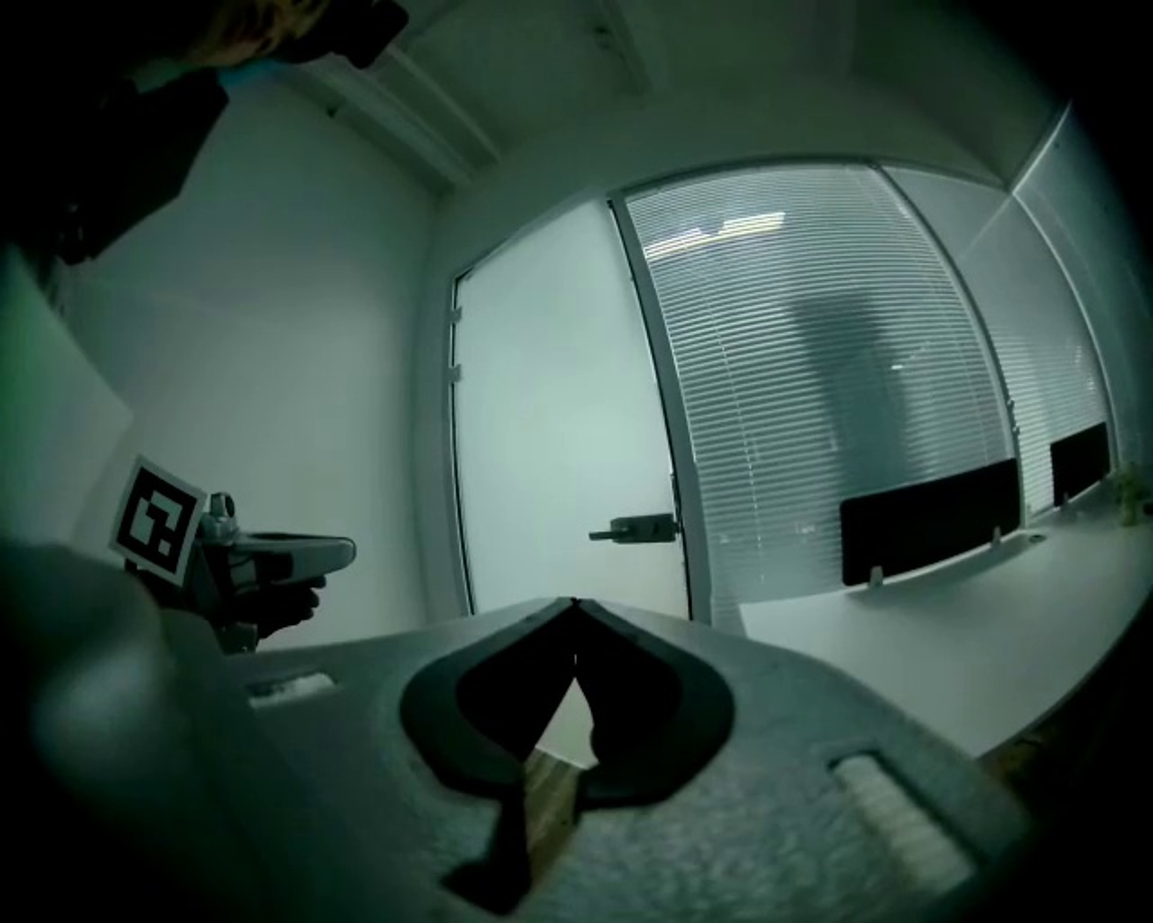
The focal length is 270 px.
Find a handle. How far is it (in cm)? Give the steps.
Location: (635, 530)
Edge pixels: (589, 533), (679, 526)
Span in pixels = √((679 − 589)² + (533 − 526)²) = 90 px
Real span ≈ 23.2 cm
Distance from the camera = focal length × real span ÷ span in pixels = 270 × 23.2 ÷ 90 = 69.6 cm
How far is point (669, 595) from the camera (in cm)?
73.4
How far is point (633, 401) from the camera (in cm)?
81.9
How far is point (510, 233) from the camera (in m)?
1.09
